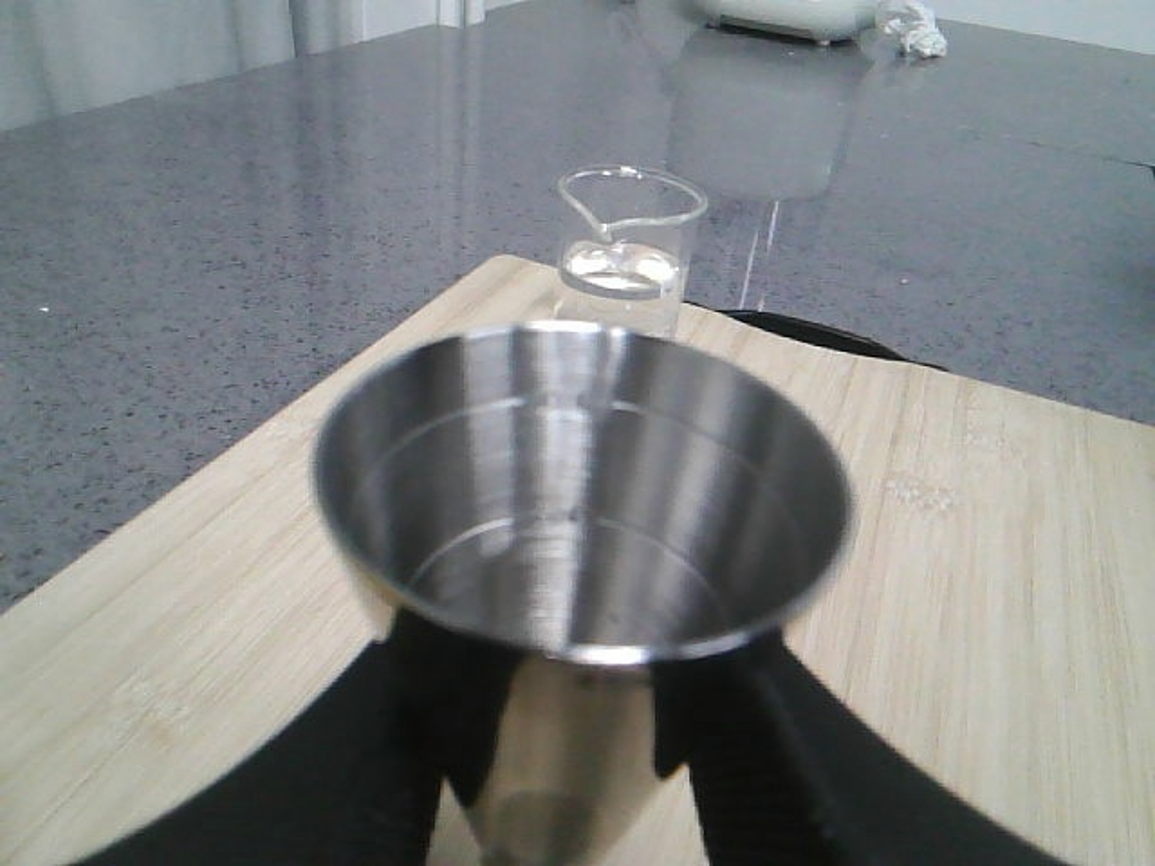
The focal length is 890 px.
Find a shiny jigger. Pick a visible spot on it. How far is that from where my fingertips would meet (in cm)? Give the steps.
Where the fingertips would meet: pixel (575, 649), depth: about 11.6 cm
Shiny jigger: pixel (587, 509), depth: about 11.1 cm
Forward = object depth - fingertip depth = 11.1 - 11.6 = -0.5 cm
Right of the fingertips: about 0.1 cm
Down from the fingertips: about -1.9 cm
Total distance = sqrt(forward^2 + right^2 + down^2) = sqrt((-0.5)^2 + 0.1^2 + (-1.9)^2) = 2.0 cm
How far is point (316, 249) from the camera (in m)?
0.42
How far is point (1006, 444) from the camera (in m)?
0.30
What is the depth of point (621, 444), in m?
0.11
